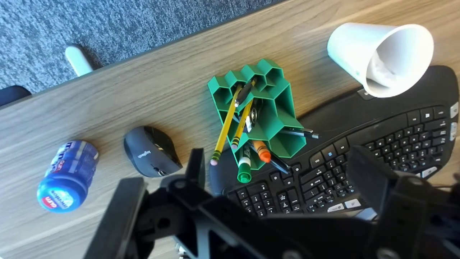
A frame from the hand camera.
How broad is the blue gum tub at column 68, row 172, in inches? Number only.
2.3
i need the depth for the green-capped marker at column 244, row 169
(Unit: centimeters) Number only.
35.1
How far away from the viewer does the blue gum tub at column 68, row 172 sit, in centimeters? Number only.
33.4
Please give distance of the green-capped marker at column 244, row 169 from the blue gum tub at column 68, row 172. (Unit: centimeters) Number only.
22.6
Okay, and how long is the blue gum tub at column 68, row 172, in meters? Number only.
0.106
